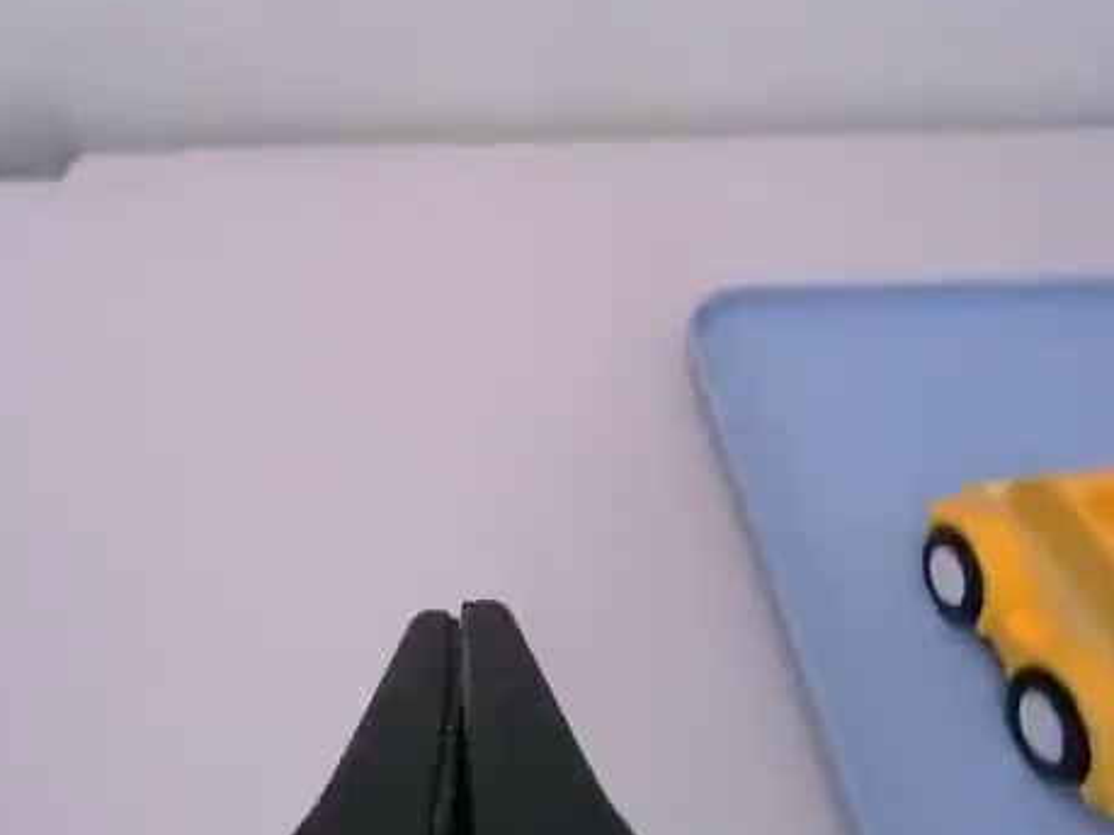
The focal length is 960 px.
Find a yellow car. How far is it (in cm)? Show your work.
Position in the image: (1095, 576)
Edges: (1077, 474), (1077, 787)
Size in pixels = 787 - 474 = 313 px
Actual size ≈ 8.1 cm
Distance from the camera = focal length * actual size / size in pixels = 960 * 8.1 / 313 = 24.8 cm
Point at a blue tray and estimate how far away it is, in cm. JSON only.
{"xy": [857, 401], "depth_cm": 37.7}
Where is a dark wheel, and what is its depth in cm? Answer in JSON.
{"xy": [1047, 724], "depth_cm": 25.3}
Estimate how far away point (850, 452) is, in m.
0.355
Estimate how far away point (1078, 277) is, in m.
0.433
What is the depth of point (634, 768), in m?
0.262
